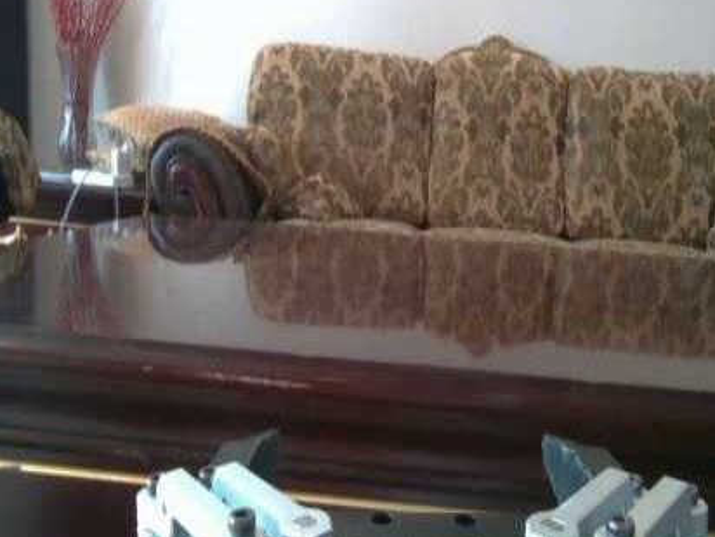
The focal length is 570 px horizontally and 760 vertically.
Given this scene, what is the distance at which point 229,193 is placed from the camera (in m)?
1.763

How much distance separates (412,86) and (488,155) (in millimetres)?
372

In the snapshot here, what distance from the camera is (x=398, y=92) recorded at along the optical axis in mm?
2264

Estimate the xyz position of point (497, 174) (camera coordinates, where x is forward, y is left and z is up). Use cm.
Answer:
(220.0, -55.0, 27.8)

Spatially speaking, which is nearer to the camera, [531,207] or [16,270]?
[16,270]

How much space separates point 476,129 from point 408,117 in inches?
10.72

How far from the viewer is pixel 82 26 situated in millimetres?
2533

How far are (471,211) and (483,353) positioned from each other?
1.733 metres

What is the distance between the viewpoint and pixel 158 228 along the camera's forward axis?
1104mm

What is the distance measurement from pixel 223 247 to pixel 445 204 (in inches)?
54.53

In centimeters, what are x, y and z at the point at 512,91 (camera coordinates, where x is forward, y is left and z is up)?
(222.0, -62.0, 53.0)

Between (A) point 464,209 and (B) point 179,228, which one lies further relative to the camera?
(A) point 464,209

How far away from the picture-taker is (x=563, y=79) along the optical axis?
2.226 metres

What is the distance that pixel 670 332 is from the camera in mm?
626

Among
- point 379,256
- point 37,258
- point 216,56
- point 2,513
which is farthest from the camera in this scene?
point 216,56

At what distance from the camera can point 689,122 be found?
2.105m

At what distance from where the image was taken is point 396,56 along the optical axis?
230.9cm

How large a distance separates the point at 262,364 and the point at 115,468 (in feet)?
0.592

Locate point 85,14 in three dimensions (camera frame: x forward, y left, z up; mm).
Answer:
(2555, 1209, 848)

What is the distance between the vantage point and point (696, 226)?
6.848 ft

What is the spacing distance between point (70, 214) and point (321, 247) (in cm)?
120.4

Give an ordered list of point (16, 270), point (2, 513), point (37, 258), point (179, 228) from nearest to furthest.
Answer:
point (2, 513) → point (16, 270) → point (37, 258) → point (179, 228)

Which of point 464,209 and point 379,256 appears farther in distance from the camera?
point 464,209
